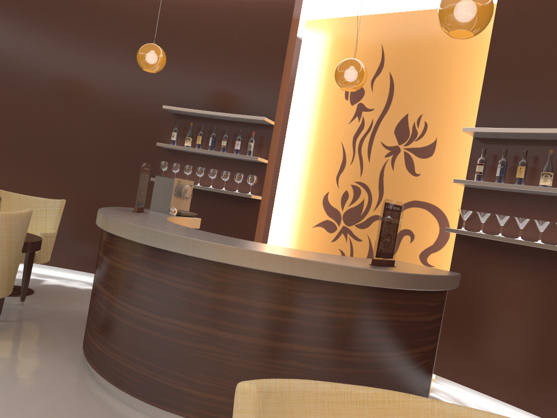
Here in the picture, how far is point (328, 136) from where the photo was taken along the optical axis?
19.7ft

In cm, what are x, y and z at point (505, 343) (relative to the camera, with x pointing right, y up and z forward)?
(185, -110, 393)

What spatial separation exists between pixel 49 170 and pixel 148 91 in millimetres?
1593

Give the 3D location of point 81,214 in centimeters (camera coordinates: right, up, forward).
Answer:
(-247, -7, 606)

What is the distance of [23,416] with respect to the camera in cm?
263

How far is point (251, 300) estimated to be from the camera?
106 inches

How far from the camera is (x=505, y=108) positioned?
414cm

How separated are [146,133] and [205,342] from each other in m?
3.89

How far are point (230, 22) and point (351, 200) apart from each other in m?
2.58

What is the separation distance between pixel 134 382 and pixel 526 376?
9.72ft

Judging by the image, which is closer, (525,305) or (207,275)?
(207,275)

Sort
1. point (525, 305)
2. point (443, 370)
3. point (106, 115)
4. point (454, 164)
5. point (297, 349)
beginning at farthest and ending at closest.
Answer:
1. point (106, 115)
2. point (454, 164)
3. point (443, 370)
4. point (525, 305)
5. point (297, 349)

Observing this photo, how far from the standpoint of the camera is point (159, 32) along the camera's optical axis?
5985mm

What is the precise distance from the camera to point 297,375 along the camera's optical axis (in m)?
2.70

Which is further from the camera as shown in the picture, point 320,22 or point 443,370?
point 320,22

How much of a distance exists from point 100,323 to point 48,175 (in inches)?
140

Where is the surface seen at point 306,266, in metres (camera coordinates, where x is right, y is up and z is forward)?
(0.15, -0.32, 2.63)

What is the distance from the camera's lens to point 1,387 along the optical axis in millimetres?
2901

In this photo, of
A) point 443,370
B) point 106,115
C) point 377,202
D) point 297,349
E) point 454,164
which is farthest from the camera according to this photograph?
point 106,115

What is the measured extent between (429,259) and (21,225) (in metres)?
3.89

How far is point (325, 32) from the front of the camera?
20.2 ft

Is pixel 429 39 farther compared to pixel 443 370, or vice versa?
pixel 429 39

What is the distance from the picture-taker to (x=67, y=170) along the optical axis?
606 centimetres
